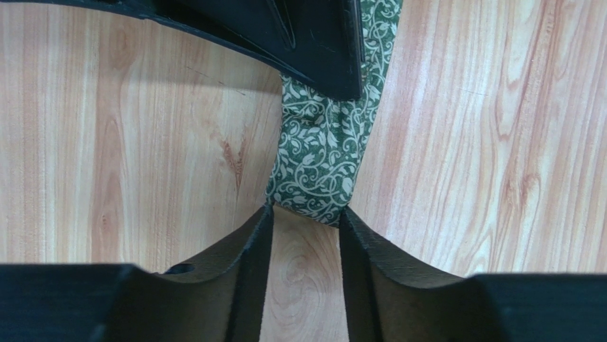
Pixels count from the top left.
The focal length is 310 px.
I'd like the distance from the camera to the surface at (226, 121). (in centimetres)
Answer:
~14.9 cm
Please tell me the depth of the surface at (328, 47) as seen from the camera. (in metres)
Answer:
~0.109 m
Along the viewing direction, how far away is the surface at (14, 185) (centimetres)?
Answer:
~15.4 cm
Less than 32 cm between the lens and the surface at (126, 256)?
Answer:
yes
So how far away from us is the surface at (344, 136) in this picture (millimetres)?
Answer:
~134 mm
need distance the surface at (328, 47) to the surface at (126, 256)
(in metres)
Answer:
~0.142 m
